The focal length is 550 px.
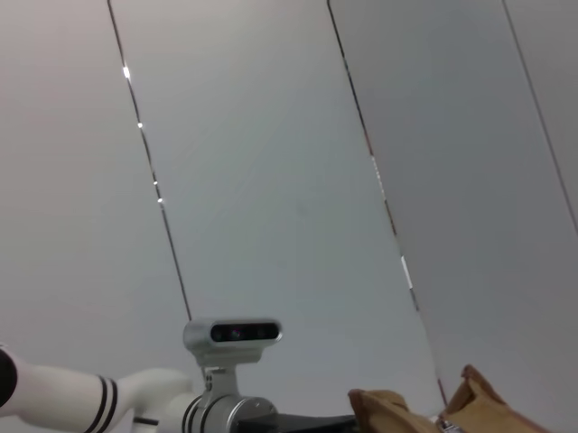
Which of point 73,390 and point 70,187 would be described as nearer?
point 73,390

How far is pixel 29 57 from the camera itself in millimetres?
871

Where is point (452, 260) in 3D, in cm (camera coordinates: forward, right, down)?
(90.3, 26.0, 7.0)

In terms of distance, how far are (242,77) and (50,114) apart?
327 mm

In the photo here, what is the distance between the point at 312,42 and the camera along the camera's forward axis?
1.047 m

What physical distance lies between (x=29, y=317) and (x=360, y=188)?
59.3cm

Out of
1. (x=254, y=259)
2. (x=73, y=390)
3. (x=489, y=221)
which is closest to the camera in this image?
(x=73, y=390)

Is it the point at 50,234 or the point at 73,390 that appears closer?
the point at 73,390

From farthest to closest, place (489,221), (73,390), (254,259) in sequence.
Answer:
(254,259) > (489,221) > (73,390)

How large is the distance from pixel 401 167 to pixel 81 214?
54.2 centimetres

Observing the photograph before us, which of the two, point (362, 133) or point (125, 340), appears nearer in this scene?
point (125, 340)

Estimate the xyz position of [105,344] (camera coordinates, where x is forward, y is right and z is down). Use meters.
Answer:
(0.835, -0.288, 0.192)

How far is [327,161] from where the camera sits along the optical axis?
101.5cm

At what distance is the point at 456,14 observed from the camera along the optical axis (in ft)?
2.560

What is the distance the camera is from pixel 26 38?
875mm

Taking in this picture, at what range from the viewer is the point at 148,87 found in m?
0.927

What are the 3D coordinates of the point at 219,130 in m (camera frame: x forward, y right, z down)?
(0.956, -0.132, -0.153)

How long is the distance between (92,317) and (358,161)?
53.8 centimetres

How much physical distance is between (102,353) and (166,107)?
0.410 m

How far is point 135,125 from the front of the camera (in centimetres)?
90.7

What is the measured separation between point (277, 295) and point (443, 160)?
0.356 metres

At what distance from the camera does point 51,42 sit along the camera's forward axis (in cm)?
88.6

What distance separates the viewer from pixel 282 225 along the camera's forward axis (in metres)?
0.965
